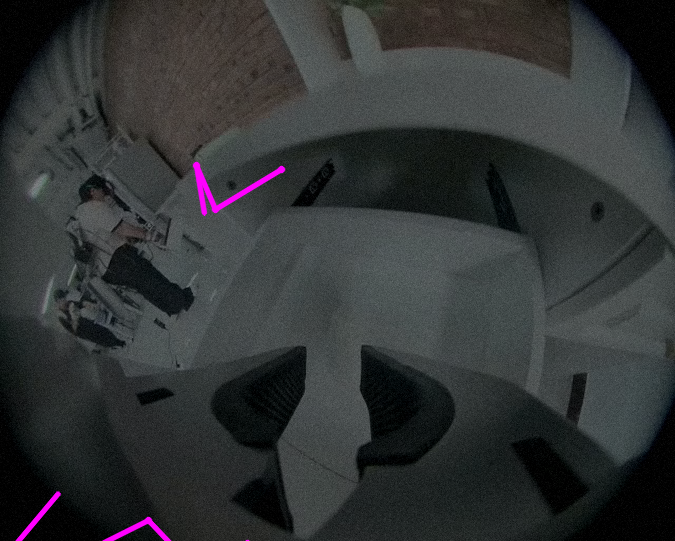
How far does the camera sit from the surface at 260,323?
0.230 meters
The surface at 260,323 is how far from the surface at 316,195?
0.271 meters
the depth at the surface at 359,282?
0.204 meters
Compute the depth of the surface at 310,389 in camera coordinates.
0.160 meters
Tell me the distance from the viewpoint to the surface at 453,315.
0.144 meters
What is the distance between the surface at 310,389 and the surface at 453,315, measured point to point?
0.183 meters
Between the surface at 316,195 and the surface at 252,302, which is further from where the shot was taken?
the surface at 316,195
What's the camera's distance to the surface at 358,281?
0.206 meters
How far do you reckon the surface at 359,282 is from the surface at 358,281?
0.003 meters
